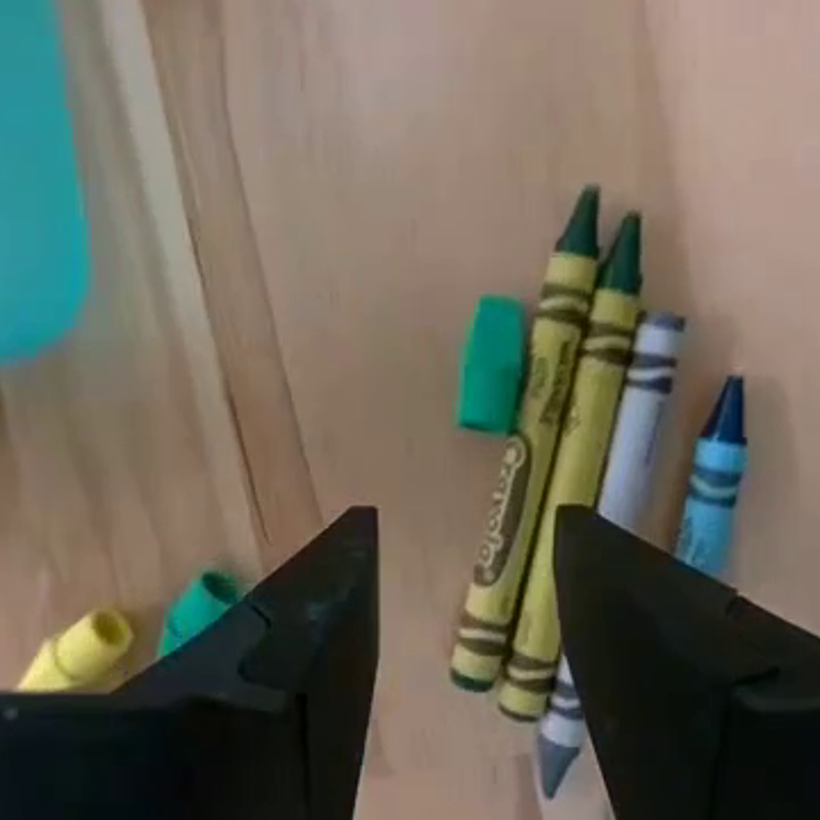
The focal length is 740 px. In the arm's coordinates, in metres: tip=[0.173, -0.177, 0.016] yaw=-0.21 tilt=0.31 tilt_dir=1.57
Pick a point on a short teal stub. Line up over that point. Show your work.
Short teal stub: pixel (490, 363)
Where the gripper would land: (470, 510)
Error right in the picture: about 0.003 m
Error up in the picture: about 0.027 m
Picture right, in the arm's axes = (cos(yaw), sin(yaw)) = (cos(-0.21), sin(-0.21)) = (0.978, -0.208)
Picture up, in the arm's axes = (-sin(yaw), cos(yaw)) = (0.208, 0.978)
Move = error right * picture right + error up * picture up = 0.003 * (0.978, -0.208) + 0.027 * (0.208, 0.978) = (0.009, 0.026) m
Target = tip + move = (0.173, -0.177) + (0.009, 0.026) = (0.182, -0.151) m
Length of the move = sqrt(0.009^2 + 0.026^2) = 0.028 m
Lined up before moving (within 0.02 m)? 0.028 >= 0.02, so no
